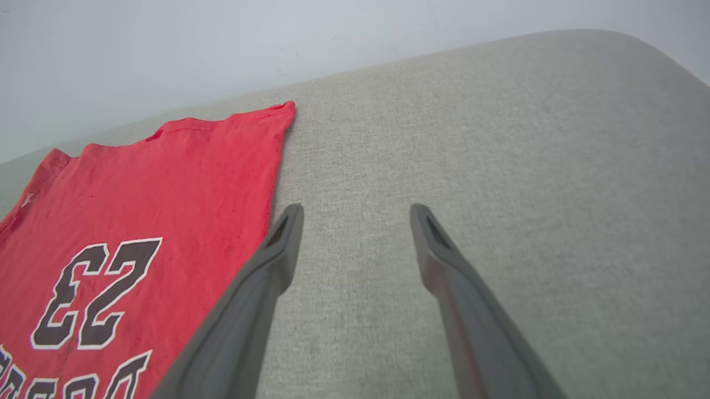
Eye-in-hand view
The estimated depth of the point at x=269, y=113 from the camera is 281 millimeters.
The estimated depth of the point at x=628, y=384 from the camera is 113 millimeters.
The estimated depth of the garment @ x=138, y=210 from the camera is 239 millimeters.
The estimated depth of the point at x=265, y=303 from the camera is 69 millimeters.
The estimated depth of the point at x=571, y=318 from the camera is 133 millimeters.
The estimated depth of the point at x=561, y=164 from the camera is 183 millimeters.
